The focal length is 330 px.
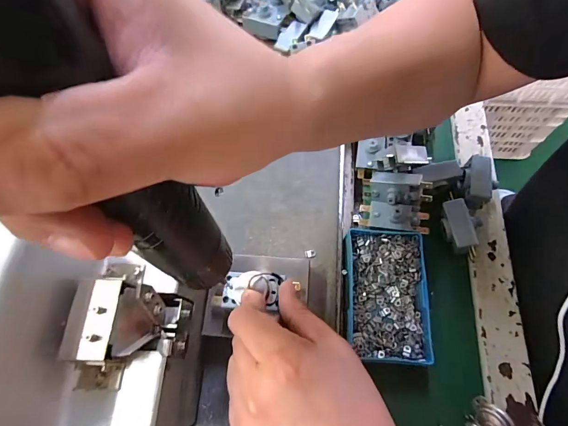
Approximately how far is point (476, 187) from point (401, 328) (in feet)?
0.50

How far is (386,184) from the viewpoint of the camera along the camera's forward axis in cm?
32.7

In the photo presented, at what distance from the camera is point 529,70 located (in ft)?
0.74

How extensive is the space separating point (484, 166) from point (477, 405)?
211mm

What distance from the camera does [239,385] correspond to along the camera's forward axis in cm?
19.3

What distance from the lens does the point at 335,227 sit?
0.31m

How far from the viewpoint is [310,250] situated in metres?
0.30

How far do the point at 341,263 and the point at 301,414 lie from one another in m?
0.16

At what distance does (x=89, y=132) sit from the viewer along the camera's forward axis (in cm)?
6.4

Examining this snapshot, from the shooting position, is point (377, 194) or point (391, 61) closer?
point (391, 61)

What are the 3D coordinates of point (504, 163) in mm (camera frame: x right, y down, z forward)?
(746, -166, 1115)

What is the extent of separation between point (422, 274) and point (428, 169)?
0.11m

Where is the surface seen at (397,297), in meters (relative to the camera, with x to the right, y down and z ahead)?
(0.106, 0.079, 0.307)

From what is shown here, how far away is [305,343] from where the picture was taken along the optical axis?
0.601 ft

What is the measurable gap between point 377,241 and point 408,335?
88 mm

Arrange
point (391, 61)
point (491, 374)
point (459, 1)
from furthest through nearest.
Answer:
1. point (491, 374)
2. point (459, 1)
3. point (391, 61)

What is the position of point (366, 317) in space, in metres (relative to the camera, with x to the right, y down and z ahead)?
(0.075, 0.095, 0.302)

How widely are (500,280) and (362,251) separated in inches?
5.21

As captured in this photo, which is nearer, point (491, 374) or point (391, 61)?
point (391, 61)

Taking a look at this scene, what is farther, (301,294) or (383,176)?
(383,176)

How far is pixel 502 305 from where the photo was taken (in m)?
0.30

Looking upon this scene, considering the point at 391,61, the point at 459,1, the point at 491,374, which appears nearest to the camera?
the point at 391,61

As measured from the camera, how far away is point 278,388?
0.17m
